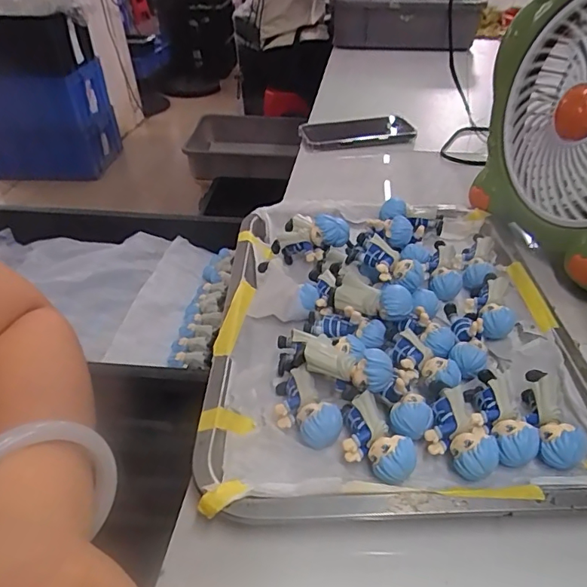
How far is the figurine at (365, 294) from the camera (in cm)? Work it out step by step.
Opposite edges: (334, 287), (413, 302)
Actual size ≈ 6.0 cm
Size in the image = sqrt((413 - 334)^2 + (302 - 287)^2) = 80 px
Focal length ≈ 490 px
Distance from the camera = focal length * actual size / size in the image = 490 * 6.0 / 80 = 36.8 cm
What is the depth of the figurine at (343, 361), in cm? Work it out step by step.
Opposite edges: (277, 345), (394, 374)
Actual size ≈ 8.0 cm
Size in the image = sqrt((394 - 277)^2 + (374 - 345)^2) = 121 px
Distance from the camera = focal length * actual size / size in the image = 490 * 8.0 / 121 = 32.4 cm
